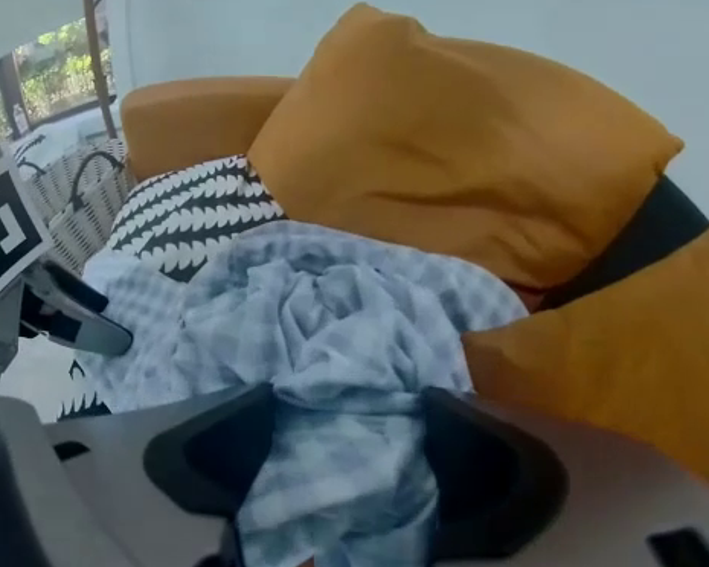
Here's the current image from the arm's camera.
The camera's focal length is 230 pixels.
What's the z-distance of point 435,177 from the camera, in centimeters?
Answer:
About 18.6 centimeters
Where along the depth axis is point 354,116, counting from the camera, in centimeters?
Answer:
About 22.4 centimeters
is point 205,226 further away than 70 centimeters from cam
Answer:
Nope
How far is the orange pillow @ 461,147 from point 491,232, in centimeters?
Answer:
About 7.7 centimeters
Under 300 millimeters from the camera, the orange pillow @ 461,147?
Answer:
Yep
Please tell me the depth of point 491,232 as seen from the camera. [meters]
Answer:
About 0.175 meters
